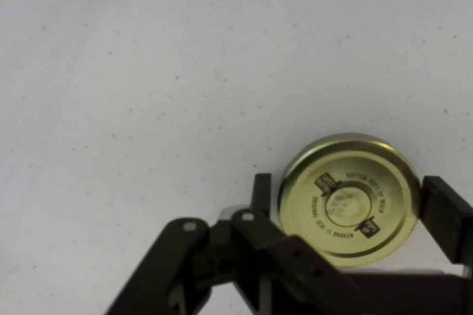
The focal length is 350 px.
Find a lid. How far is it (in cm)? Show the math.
Pixel: (347, 203)
Opposite edges: (293, 159), (409, 237)
Size in the image = sqrt((409 - 293)^2 + (237 - 159)^2) = 140 px
Physical size ≈ 6.6 cm
Depth = focal length * physical size / size in the image = 350 * 6.6 / 140 = 16.5 cm
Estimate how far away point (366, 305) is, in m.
0.074
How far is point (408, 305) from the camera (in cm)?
8.5
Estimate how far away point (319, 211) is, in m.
0.161
